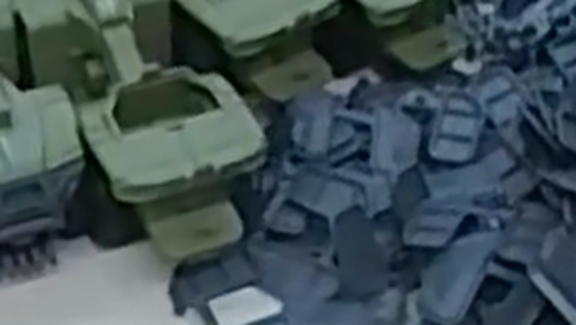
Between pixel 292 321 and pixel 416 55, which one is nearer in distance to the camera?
pixel 292 321

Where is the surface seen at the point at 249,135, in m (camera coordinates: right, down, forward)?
(-0.018, -0.013, 0.646)

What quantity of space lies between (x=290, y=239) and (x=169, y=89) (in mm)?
95

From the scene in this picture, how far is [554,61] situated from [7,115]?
0.304 meters

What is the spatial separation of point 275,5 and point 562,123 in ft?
0.507

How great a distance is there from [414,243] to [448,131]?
80mm

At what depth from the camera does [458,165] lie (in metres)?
0.713

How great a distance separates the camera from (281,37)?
711 millimetres

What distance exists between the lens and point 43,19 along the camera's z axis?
696mm

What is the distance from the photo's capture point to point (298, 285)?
66.8 centimetres

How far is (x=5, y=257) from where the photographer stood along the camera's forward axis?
2.137 feet

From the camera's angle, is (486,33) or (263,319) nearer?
(263,319)

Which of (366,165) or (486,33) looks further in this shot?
(486,33)

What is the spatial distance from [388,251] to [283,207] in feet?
0.177

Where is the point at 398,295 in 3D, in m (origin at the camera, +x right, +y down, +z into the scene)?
(0.052, 0.063, 0.670)

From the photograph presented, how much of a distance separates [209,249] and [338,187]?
0.073 meters

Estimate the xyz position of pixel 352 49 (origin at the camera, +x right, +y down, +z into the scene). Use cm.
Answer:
(3.5, -6.2, 75.9)

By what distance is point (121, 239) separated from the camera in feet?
2.241

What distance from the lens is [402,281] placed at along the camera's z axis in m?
0.672

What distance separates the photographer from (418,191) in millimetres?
692

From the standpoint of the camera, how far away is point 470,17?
794mm
